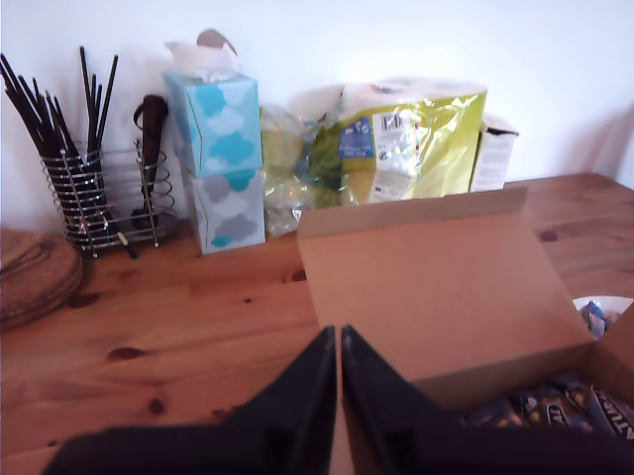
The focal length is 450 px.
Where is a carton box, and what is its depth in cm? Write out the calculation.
Location: (450, 286)
Edges: (461, 195), (473, 408)
Apparent span = sqrt((473 - 461)^2 + (408 - 195)^2) = 213 px
Physical span ≈ 18.8 cm
Depth = focal length * physical span / apparent span = 450 * 18.8 / 213 = 39.7 cm
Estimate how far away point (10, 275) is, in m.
0.54
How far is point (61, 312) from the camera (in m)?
0.54
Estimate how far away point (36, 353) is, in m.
0.48
